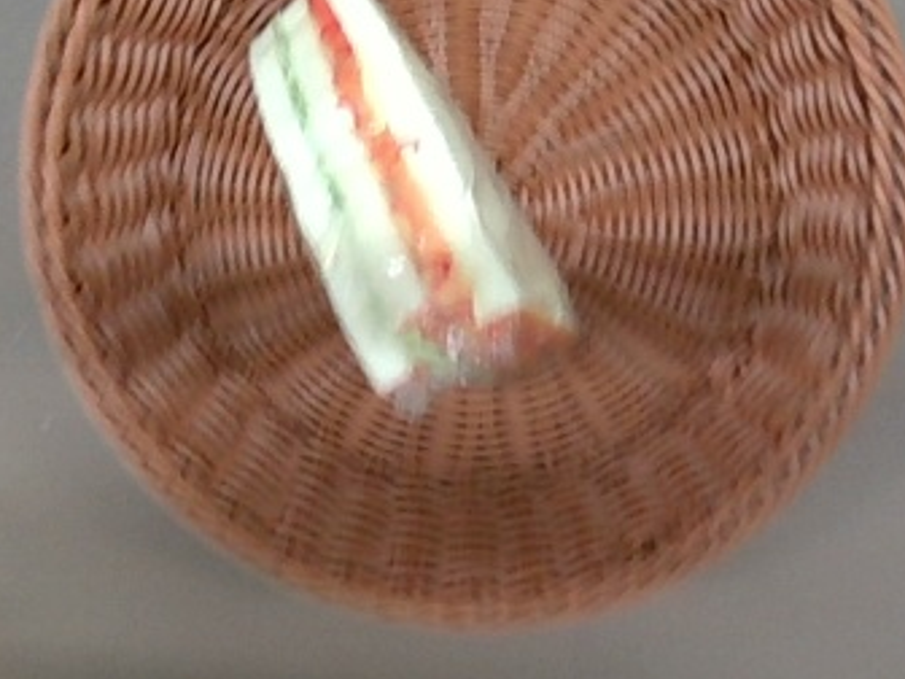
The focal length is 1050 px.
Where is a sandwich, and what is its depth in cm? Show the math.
Location: (399, 189)
Opposite edges: (299, 230), (469, 135)
Span in pixels = √((469 − 299)² + (230 − 135)²) = 195 px
Actual span ≈ 5.6 cm
Depth = focal length × actual span ÷ span in pixels = 1050 × 5.6 ÷ 195 = 30.2 cm
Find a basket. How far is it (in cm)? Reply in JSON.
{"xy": [709, 216], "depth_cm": 37.8}
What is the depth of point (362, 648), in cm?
45.0
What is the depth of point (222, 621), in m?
0.447
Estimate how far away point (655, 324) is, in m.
0.391
